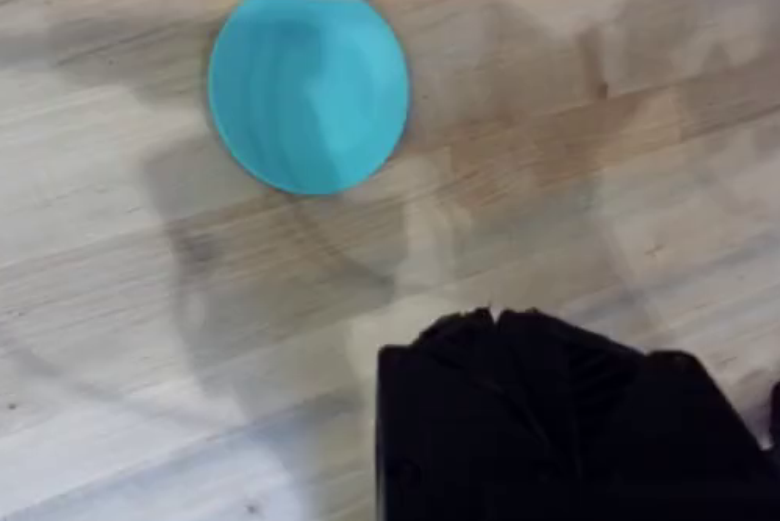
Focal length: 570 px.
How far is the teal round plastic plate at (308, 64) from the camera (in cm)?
32.8
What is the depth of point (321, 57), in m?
0.320
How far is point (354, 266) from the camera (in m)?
0.362
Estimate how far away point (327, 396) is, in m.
0.380
